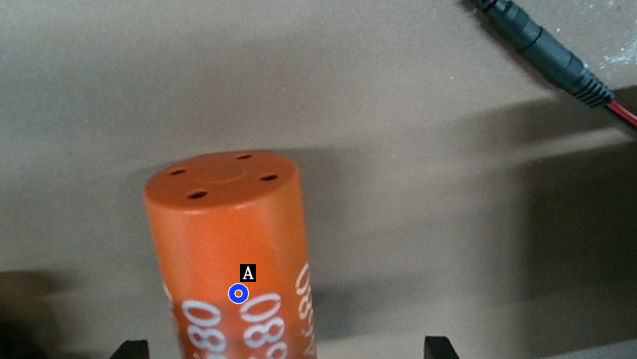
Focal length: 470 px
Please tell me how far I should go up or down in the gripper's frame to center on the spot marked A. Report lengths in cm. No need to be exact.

3 cm up.

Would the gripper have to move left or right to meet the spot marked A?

Left.

